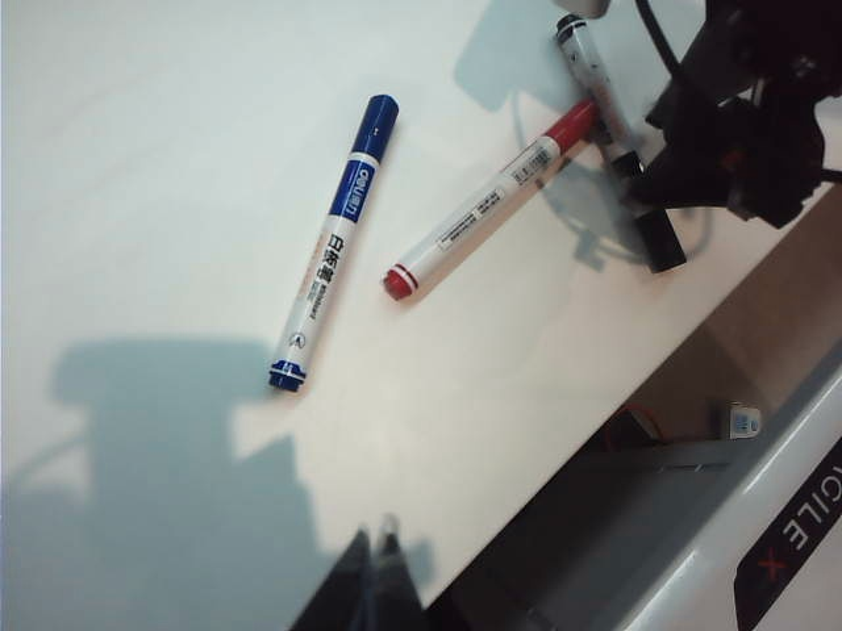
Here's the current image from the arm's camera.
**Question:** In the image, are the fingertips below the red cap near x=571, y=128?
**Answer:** Yes

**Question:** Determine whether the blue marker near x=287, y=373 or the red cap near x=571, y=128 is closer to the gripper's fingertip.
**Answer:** The blue marker

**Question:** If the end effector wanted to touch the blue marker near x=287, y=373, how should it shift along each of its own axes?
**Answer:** 5.3 cm left, 6.3 cm down, 14.3 cm forward

